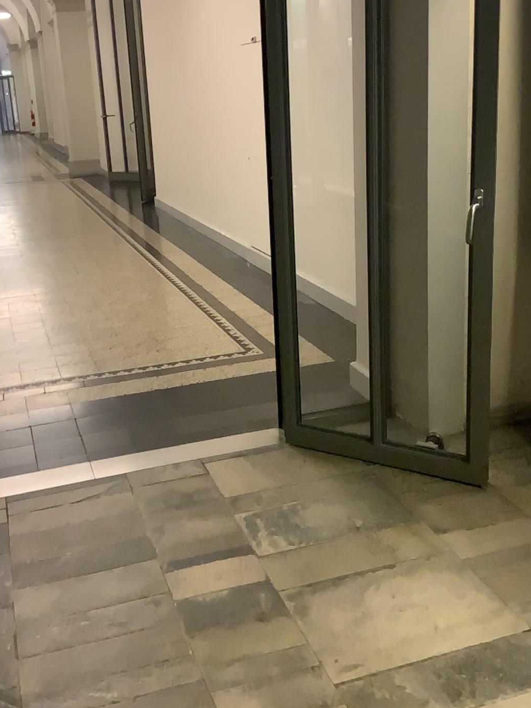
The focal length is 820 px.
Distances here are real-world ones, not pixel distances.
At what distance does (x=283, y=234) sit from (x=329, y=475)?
933 millimetres

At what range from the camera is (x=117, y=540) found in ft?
9.12

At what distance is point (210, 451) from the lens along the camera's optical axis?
134 inches

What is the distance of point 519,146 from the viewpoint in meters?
3.25

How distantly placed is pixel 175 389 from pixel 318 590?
1.79 m

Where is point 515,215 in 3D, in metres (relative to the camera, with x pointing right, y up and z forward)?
(1.02, 0.56, 3.35)

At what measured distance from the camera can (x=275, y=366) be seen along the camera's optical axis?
3.34 m

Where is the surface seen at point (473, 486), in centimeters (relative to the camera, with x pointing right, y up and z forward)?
(75, -47, 304)

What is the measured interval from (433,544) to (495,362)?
690 millimetres

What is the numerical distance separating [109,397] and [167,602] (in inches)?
67.9

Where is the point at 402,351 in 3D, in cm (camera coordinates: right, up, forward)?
(56, 1, 340)

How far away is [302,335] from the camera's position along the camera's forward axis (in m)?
3.69

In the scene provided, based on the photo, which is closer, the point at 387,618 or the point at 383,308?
the point at 387,618

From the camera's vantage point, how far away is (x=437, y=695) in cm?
209

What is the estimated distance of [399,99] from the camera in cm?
304

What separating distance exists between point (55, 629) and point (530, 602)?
1.34m

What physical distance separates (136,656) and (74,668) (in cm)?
16

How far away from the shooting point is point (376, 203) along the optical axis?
118 inches

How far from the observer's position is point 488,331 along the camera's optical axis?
113 inches
